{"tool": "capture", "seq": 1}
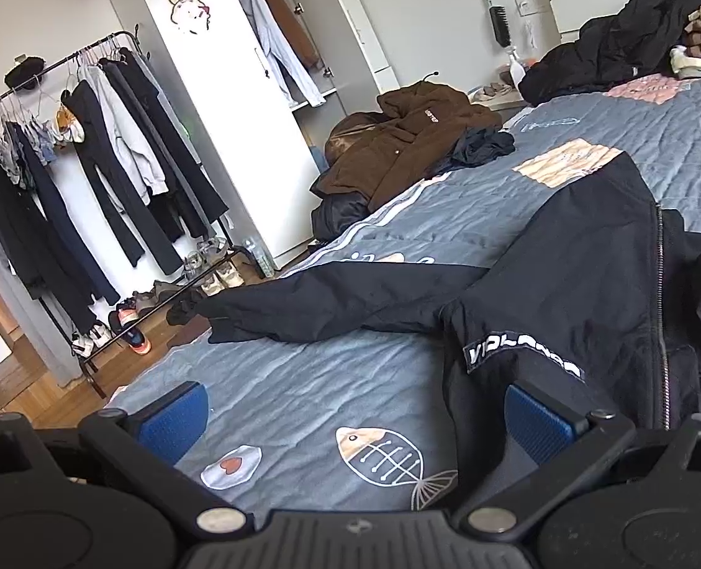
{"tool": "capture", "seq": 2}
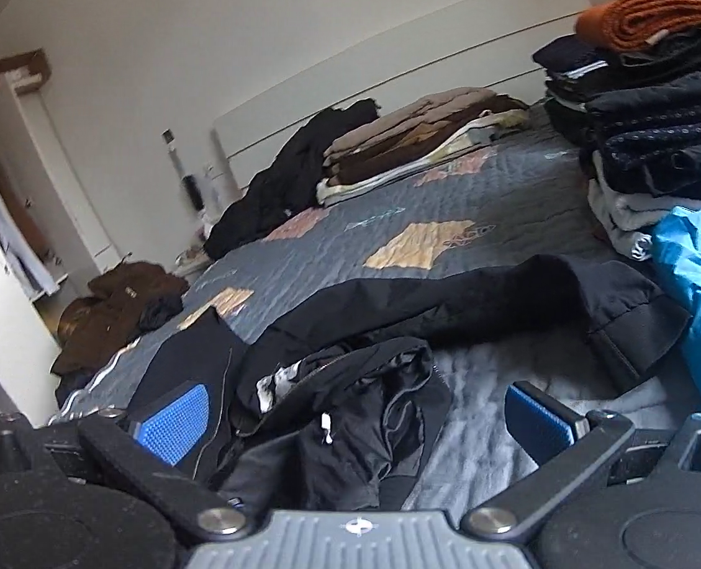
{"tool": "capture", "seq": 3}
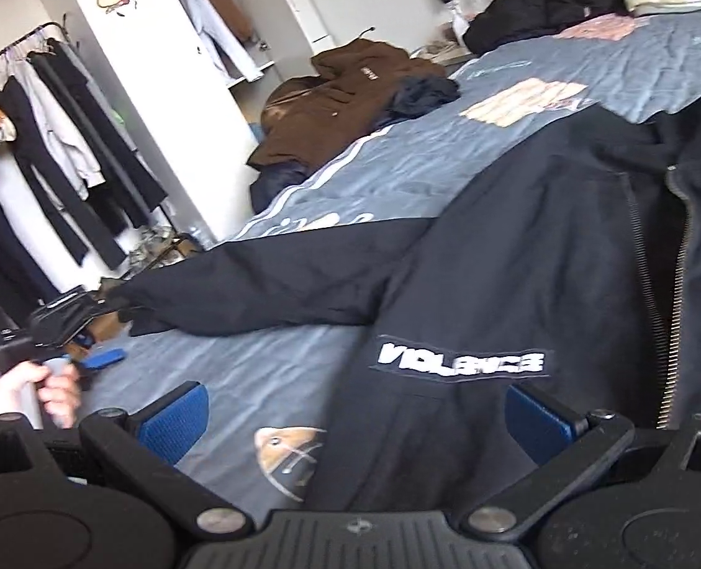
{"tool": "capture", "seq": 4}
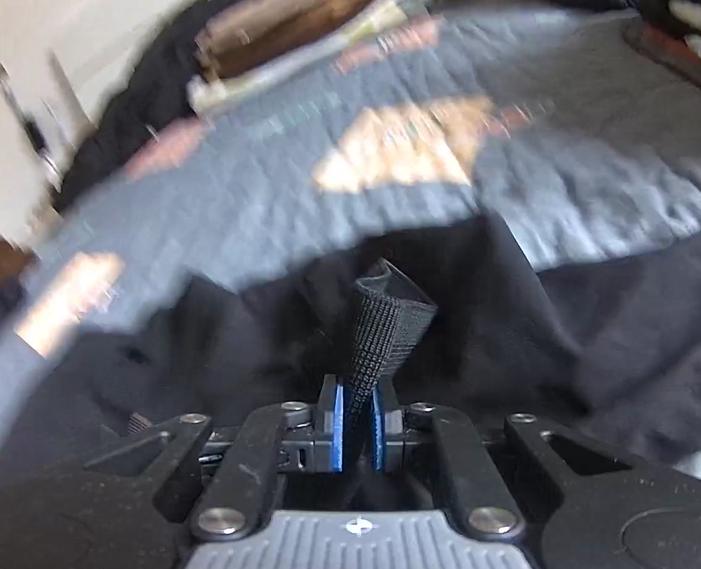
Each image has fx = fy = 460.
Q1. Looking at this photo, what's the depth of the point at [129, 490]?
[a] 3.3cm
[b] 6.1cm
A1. b

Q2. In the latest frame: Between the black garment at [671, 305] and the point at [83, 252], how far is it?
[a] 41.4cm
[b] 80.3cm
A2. b

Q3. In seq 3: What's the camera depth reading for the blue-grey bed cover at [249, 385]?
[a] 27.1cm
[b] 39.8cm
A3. b

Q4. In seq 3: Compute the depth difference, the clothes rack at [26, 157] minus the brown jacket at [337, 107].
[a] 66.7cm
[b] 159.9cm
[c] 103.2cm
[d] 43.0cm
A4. d

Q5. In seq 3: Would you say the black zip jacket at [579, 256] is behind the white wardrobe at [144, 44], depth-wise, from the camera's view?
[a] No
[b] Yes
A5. a

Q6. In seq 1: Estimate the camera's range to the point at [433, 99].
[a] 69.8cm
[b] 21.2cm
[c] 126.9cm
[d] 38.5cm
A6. c

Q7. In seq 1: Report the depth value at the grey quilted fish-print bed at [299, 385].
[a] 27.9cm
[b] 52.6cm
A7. b

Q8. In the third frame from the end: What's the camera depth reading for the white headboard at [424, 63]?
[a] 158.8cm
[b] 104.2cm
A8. a

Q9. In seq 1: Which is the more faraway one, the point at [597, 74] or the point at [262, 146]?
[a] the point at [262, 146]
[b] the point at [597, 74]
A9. a

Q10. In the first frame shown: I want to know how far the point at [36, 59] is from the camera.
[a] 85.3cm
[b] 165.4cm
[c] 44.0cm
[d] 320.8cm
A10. b

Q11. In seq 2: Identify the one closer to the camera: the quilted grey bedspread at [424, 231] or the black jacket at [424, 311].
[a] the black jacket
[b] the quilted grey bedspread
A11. a

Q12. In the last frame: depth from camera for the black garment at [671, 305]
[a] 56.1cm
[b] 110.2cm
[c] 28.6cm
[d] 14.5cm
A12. d

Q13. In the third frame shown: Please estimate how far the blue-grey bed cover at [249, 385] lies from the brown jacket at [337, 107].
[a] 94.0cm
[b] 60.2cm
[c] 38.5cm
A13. a

